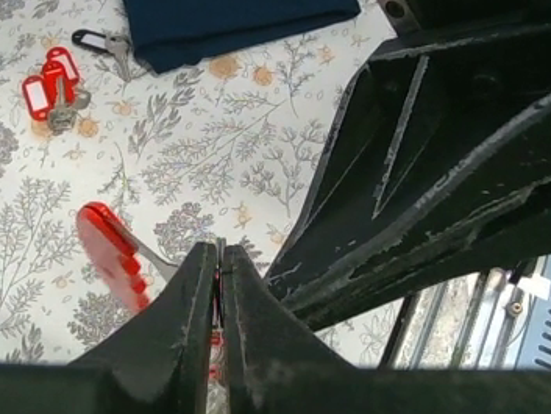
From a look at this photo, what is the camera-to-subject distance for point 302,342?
0.088m

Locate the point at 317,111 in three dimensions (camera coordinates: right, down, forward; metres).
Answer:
(0.039, -0.090, 0.577)

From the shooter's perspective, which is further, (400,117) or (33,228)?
(33,228)

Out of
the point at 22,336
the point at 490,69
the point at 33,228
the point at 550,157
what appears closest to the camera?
the point at 550,157

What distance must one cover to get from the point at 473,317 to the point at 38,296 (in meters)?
0.361

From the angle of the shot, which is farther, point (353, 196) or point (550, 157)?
point (353, 196)

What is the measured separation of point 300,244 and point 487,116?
0.056 metres

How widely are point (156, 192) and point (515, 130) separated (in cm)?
43.2

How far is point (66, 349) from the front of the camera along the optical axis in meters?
0.476

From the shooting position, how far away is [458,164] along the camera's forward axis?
13.3 centimetres

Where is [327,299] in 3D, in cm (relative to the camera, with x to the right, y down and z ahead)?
(1.2, 2.2, 14.9)

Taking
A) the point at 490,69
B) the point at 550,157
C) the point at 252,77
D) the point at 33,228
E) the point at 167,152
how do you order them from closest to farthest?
1. the point at 550,157
2. the point at 490,69
3. the point at 33,228
4. the point at 167,152
5. the point at 252,77

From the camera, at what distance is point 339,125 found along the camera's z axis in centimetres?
17.1

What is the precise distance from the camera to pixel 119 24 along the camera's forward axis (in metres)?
0.590

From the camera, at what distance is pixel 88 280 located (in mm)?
497

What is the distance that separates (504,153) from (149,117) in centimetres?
46.4

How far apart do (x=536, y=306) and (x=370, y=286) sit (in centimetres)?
43.4

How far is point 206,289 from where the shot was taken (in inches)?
4.45

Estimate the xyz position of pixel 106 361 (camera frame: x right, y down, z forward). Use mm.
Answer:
(-22, 20, 77)

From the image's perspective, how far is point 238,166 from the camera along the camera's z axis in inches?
21.58

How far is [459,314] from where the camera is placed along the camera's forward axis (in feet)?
1.708

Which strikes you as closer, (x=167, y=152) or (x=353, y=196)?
(x=353, y=196)

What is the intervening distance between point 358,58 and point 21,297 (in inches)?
15.08
